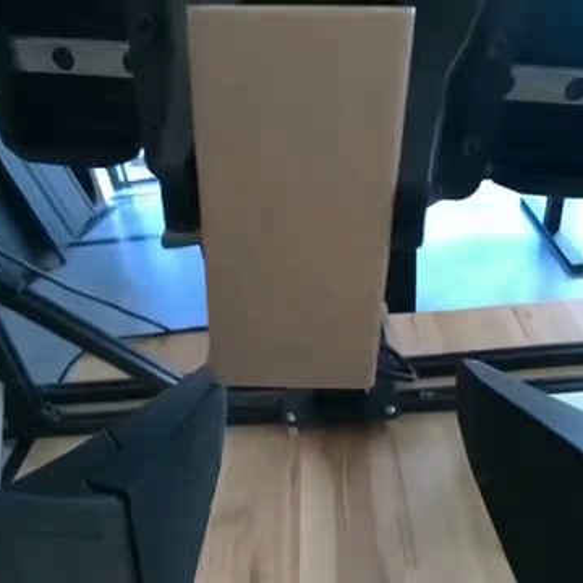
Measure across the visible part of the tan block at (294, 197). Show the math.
Real size ≈ 3.0 cm
Edges: (200, 197), (392, 197)
Size in pixels = 392 − 200 = 192 px
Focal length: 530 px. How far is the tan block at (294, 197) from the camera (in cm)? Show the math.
Depth = focal length × real size ÷ size in pixels = 530 × 3.0 ÷ 192 = 8.3 cm
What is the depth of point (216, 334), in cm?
9.3
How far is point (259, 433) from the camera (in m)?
0.586
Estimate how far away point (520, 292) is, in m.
2.234
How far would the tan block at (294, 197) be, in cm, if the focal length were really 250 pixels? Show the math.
Depth = focal length × real size ÷ size in pixels = 250 × 3.0 ÷ 192 = 3.9 cm
